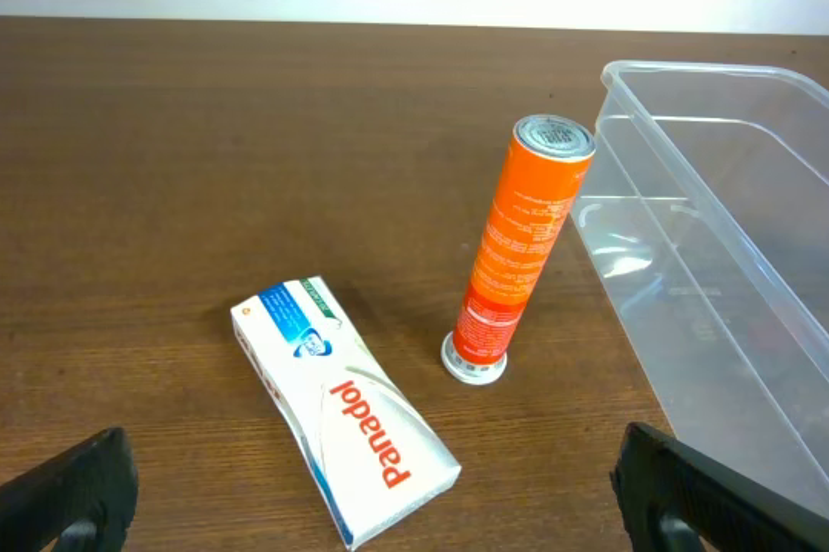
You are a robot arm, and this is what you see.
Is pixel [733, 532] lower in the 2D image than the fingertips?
yes
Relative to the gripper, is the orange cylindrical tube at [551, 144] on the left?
no
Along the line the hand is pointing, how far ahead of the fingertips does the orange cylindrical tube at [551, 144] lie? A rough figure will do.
around 4 in
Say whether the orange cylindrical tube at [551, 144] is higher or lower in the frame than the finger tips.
higher
